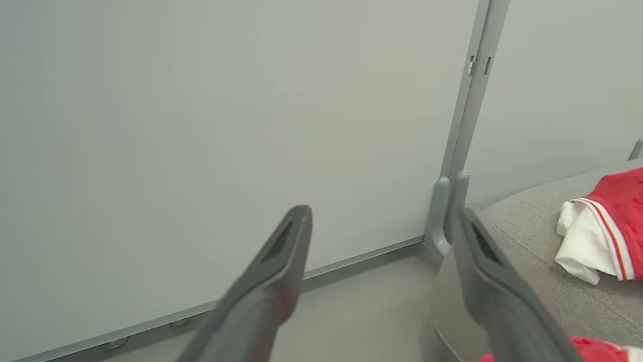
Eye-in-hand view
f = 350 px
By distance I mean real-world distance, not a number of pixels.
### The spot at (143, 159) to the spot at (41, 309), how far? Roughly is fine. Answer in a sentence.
The estimated distance from the spot at (41, 309) to the spot at (143, 159) is 26 centimeters.

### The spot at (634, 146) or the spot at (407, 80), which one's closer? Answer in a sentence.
Of the spot at (634, 146) and the spot at (407, 80), the one nearer the lens is the spot at (407, 80).

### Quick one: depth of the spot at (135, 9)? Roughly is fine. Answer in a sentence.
The photo places the spot at (135, 9) at a depth of 40 centimeters.

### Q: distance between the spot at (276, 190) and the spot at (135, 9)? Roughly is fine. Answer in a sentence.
Measured in 3D, the distance from the spot at (276, 190) to the spot at (135, 9) is 30 centimeters.

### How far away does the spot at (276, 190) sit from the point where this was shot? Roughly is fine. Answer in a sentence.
From the viewpoint of this photo, the spot at (276, 190) is 59 centimeters away.

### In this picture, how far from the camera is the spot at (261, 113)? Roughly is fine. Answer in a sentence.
The spot at (261, 113) has a depth from the camera of 52 centimeters.

